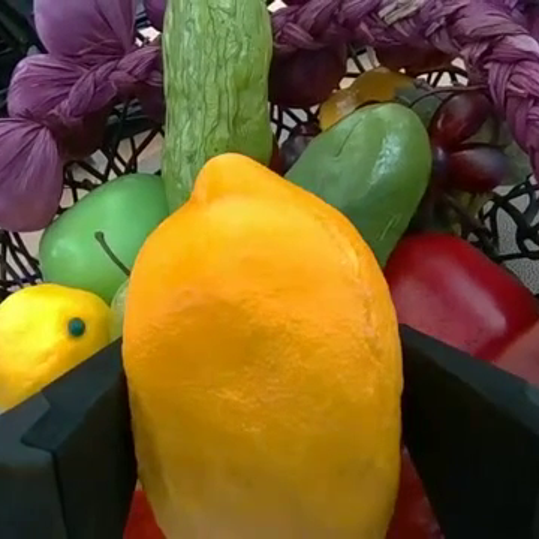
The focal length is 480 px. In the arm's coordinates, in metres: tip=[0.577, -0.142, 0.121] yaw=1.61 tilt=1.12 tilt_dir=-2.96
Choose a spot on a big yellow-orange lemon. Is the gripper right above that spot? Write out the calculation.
Big yellow-orange lemon: pixel (261, 360)
Where the gripper would land: (277, 353)
Offset right in the picture ~ 0.002 m
Offset up in the picture ~ -0.018 m
Picture right, in the arm's axes = (cos(yaw), sin(yaw)) = (cos(1.61), sin(1.61)) = (-0.039, 0.999)
Picture up, in the arm's axes = (-sin(yaw), cos(yaw)) = (-0.999, -0.039)
Move = offset right * picture right + offset up * picture up = 0.002 * (-0.039, 0.999) + (-0.018) * (-0.999, -0.039) = (0.018, 0.003) m
New position = tip + move = (0.577, -0.142) + (0.018, 0.003) = (0.595, -0.139) m
Distance to move = sqrt(0.018**2 + 0.003**2) = 0.018 m
Lined up (within 0.02 m)? 0.018 < 0.02, so yes
